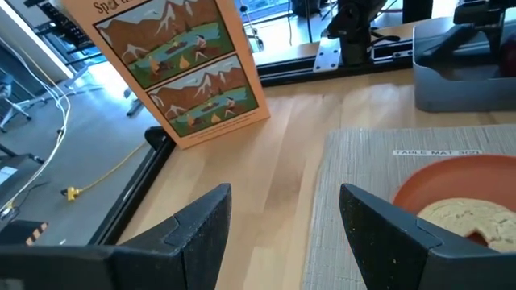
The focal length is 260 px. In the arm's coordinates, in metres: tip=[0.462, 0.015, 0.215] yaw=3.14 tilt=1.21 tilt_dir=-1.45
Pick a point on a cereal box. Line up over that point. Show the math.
Cereal box: at (174, 65)
Where the gripper would land: below the picture
Error right in the picture ≈ -0.166 m
Error up in the picture ≈ 0.322 m
Picture right, in the arm's axes = (cos(yaw), sin(yaw)) = (cos(3.14), sin(3.14)) = (-1.000, 0.002)
Picture up, in the arm's axes = (-sin(yaw), cos(yaw)) = (-0.002, -1.000)
Move = error right × picture right + error up × picture up = -0.166 × (-1.000, 0.002) + 0.322 × (-0.002, -1.000) = (0.165, -0.322) m
Target = tip + move = (0.462, 0.015) + (0.165, -0.322) = (0.627, -0.307) m
Length of the move = √(0.165² + (-0.322)²) = 0.362 m
Lined up before the move (within 0.02 m)? 0.362 ≥ 0.02, so no
